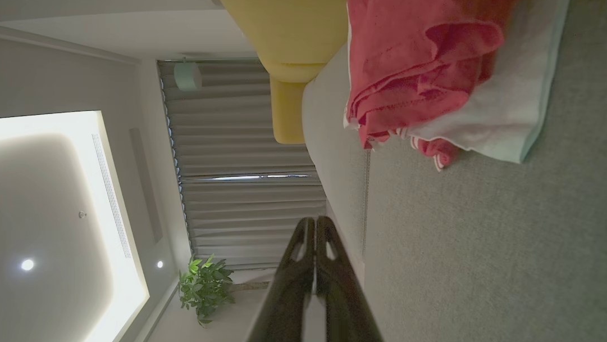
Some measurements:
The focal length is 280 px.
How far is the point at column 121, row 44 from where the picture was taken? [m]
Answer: Roughly 2.47 m
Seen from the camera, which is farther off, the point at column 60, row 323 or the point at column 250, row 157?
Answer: The point at column 250, row 157
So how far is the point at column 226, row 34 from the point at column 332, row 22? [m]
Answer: Roughly 1.81 m
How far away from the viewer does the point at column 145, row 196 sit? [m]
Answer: Roughly 3.45 m
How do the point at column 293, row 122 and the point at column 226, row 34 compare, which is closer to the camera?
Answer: The point at column 226, row 34
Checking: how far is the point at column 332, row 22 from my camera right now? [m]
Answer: Roughly 0.69 m
